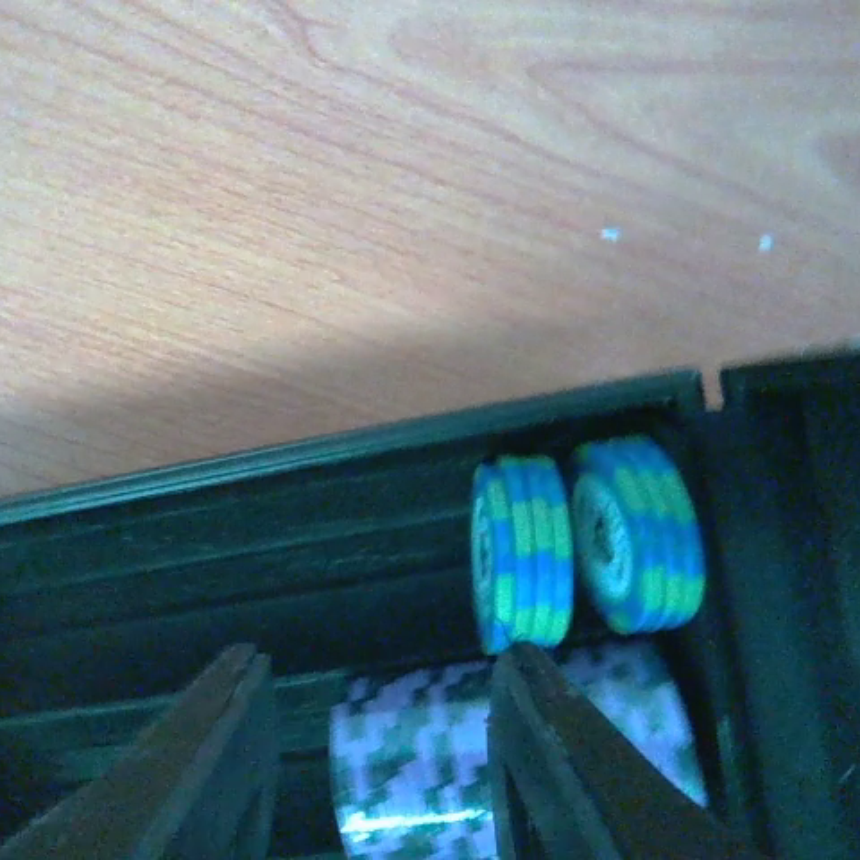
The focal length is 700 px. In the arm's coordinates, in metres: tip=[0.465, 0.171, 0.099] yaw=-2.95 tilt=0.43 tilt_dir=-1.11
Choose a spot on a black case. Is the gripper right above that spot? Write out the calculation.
Black case: at (20, 631)
Where the gripper would land: (422, 553)
Error right in the picture ≈ -0.107 m
Error up in the picture ≈ -0.024 m
Picture right, in the arm's axes = (cos(yaw), sin(yaw)) = (cos(-2.95), sin(-2.95)) = (-0.982, -0.190)
Picture up, in the arm's axes = (-sin(yaw), cos(yaw)) = (0.190, -0.982)
Move = error right × picture right + error up × picture up = -0.107 × (-0.982, -0.190) + (-0.024) × (0.190, -0.982) = (0.101, 0.044) m
Target = tip + move = (0.465, 0.171) + (0.101, 0.044) = (0.566, 0.215) m
Length of the move = √(0.101² + 0.044²) = 0.110 m
Lined up (within 0.02 m)? 0.110 ≥ 0.02, so no
